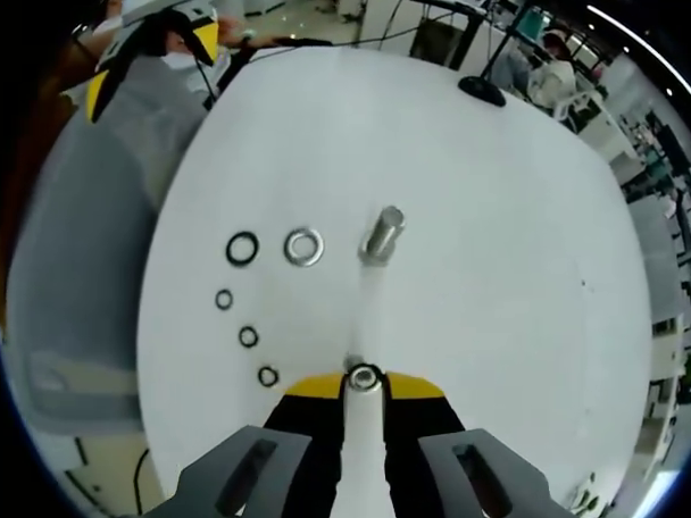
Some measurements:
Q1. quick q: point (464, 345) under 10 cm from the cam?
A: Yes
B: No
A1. B

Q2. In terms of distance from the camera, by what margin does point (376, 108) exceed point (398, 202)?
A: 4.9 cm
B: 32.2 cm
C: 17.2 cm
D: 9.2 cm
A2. A

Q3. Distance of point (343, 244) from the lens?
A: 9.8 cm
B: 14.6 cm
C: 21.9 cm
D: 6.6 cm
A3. C

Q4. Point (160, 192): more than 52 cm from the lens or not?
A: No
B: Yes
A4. A

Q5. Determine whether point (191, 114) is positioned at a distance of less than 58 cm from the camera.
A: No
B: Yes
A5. B

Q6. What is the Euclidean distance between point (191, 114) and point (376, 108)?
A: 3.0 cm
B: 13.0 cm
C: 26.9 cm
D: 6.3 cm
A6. C

